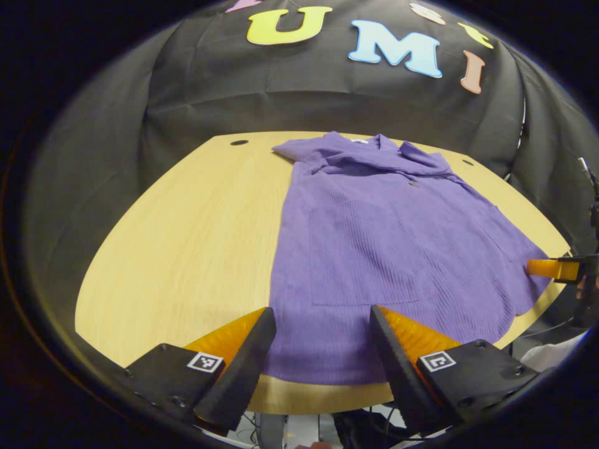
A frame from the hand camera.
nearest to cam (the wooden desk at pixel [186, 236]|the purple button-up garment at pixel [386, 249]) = purple button-up garment
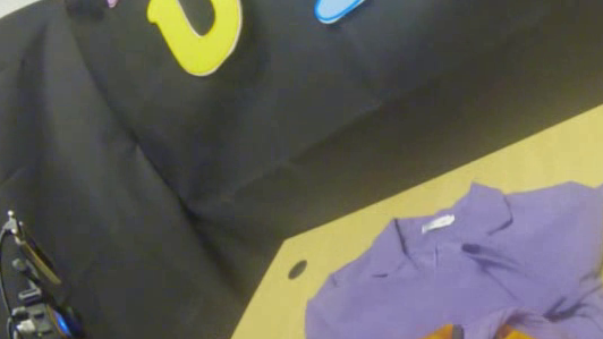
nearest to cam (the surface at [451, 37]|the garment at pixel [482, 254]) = garment at pixel [482, 254]
